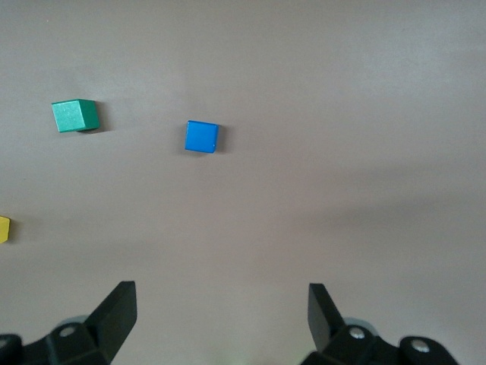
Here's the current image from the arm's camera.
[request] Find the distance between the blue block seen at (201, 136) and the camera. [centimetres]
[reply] The camera is 49.8 cm from the blue block seen at (201, 136).
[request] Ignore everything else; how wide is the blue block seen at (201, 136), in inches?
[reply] 2.2 in, roughly.
